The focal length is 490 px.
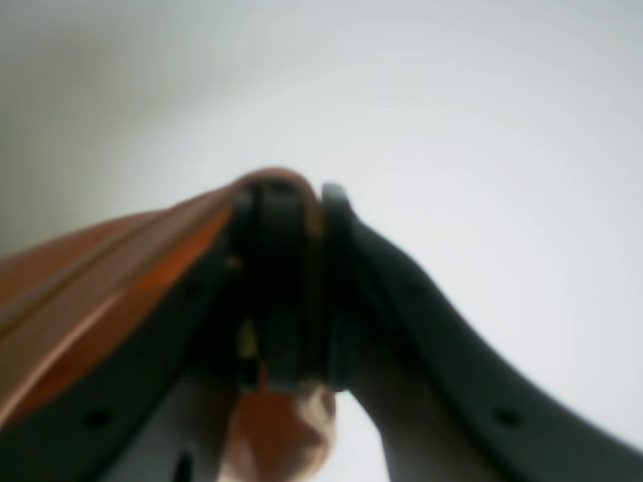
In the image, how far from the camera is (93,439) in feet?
0.179

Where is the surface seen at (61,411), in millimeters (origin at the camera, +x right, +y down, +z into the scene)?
(-32, 21, 59)

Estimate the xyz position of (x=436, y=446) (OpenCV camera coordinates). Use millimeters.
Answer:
(15, 28, 66)

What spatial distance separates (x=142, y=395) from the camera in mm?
62

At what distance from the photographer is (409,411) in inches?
2.93

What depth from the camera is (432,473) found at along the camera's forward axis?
0.069 meters

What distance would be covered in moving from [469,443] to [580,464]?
1.1 centimetres

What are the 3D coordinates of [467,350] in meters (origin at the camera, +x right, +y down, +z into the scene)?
(0.021, 0.016, 0.070)

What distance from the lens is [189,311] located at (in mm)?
79

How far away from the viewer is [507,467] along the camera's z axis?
0.052 m

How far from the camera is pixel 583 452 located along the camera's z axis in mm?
54

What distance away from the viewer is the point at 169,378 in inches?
2.58

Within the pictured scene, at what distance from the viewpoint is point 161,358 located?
69 mm
